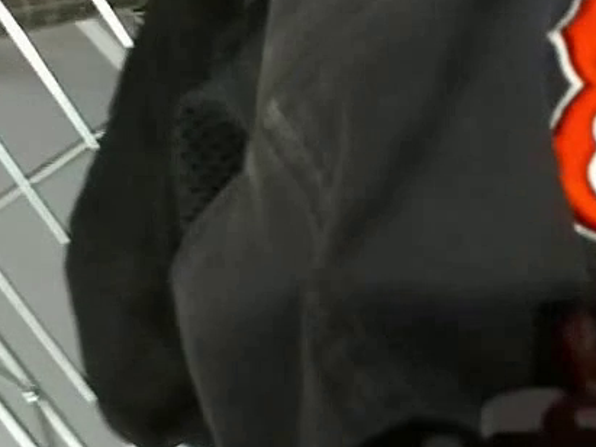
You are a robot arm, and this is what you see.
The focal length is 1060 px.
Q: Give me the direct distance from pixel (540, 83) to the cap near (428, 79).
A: 1.9 centimetres
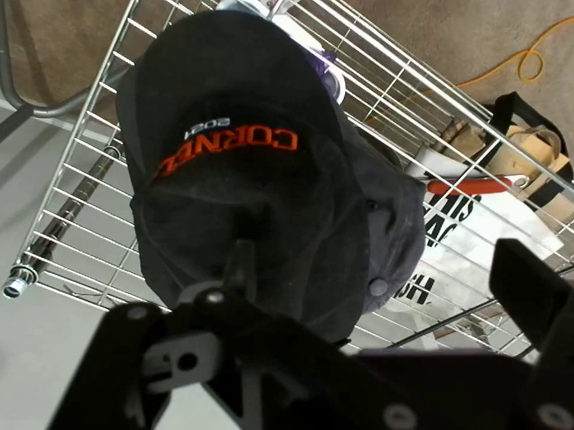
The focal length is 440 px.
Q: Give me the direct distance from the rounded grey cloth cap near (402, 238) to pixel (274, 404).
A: 23.0 centimetres
